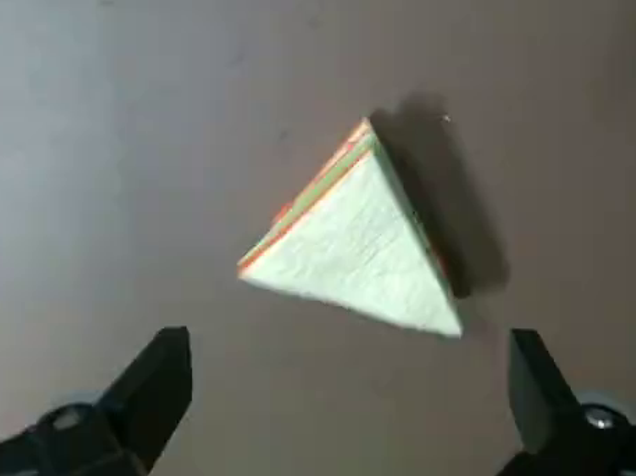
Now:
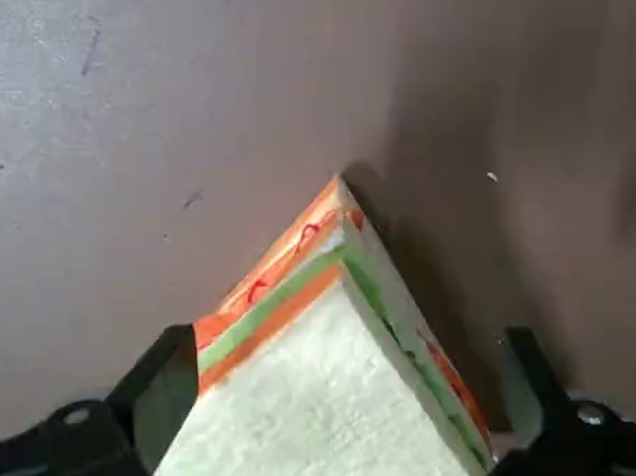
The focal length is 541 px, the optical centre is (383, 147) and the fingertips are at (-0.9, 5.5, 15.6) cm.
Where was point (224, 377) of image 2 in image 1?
[303, 217]
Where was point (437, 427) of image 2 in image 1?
[420, 247]
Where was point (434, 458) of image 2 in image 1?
[418, 268]
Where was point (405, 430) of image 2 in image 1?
[403, 247]
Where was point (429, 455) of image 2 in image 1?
[415, 266]
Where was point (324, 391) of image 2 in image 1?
[359, 220]
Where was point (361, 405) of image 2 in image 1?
[379, 228]
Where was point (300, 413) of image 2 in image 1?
[345, 236]
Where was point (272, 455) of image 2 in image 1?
[329, 266]
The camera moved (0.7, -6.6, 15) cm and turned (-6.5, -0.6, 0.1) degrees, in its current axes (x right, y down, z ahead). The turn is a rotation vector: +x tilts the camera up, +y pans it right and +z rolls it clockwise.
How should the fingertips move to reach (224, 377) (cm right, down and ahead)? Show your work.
Match in image 1: (303, 217)
Lens distortion: small
Without the rotation = (303, 217) rotated by (6.5, 0.6, -0.1) degrees = (309, 155)
Shift in y = 155 − 377 = -222 px
Pixels from centre = 155 − 147 = 8 px
Depth = (focal length × move down − pixels from centre × move ahead) / shift = (541 × (-6.6) − 8 × 15) / (-222) = (-3570.6 − 120) / (-222) = -3690.6 / (-222) = 16.6 cm
Right of the camera = (x − centre x) × depth / focal length = (224 − 383) × 16.6 / 541 = -4.9 cm
Down from the camera = (y − centre y) × depth / focal length = (377 − 147) × 16.6 / 541 = 7.1 cm
From the fingertips = (right, down, depth) − fingertips = (-4.9, 7.1, 16.6) − (-0.9, 5.5, 15.6) = (-4.0, 1.6, 1.0) cm
Would the fingertips close on that exact spot? maybe
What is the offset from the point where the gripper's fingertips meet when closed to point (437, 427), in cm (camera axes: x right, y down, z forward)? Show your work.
Match in image 1: (420, 247)
Lens distortion: small
Without the rotation = (420, 247) rotated by (6.5, 0.6, -0.1) degrees = (425, 185)
Shift in y = 185 − 427 = -242 px
Pixels from centre = 185 − 147 = 38 px
Depth = (focal length × move down − pixels from centre × move ahead) / shift = (541 × (-6.6) − 38 × 15) / (-242) = (-3570.6 − 570) / (-242) = -4140.6 / (-242) = 17.1 cm
Right of the camera = (x − centre x) × depth / focal length = (437 − 383) × 17.1 / 541 = 1.7 cm
Down from the camera = (y − centre y) × depth / focal length = (427 − 147) × 17.1 / 541 = 8.9 cm
From the fingertips = (right, down, depth) − fingertips = (1.7, 8.9, 17.1) − (-0.9, 5.5, 15.6) = (2.6, 3.4, 1.5) cm
Would the fingertips close on that exact spot? no
